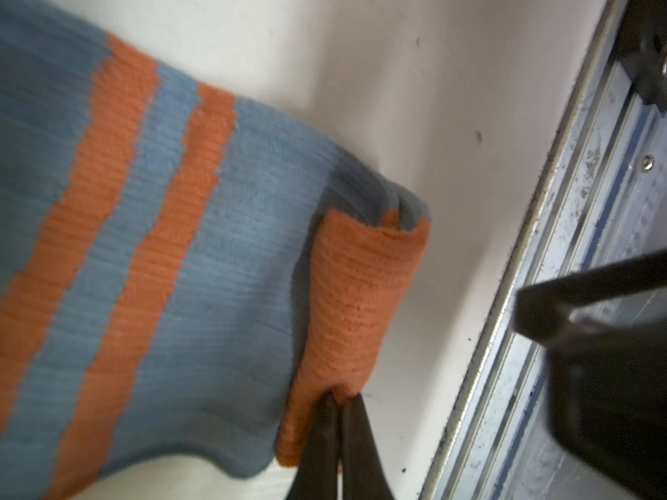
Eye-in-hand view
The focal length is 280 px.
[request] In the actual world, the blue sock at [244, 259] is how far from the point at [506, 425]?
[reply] 186 millimetres
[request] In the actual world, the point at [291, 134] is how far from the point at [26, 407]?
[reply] 86 millimetres
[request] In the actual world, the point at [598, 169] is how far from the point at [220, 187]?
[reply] 200 millimetres
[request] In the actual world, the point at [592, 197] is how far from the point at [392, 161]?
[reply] 142 millimetres
